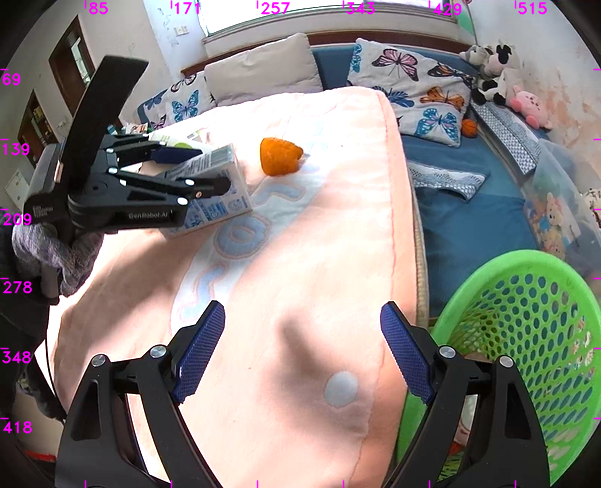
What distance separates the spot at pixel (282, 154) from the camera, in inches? 10.1 inches
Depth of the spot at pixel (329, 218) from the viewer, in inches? 8.1 inches
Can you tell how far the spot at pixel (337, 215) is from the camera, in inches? 8.2 inches
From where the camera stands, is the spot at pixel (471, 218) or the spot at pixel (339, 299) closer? the spot at pixel (339, 299)
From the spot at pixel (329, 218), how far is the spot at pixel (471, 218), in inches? 21.5 inches
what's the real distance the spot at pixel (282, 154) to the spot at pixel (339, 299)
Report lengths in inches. 7.0 inches
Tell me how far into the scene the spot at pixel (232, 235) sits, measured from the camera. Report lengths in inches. 8.6 inches
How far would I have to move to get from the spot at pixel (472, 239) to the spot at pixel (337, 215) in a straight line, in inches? 19.2 inches
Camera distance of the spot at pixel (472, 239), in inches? 18.9 inches
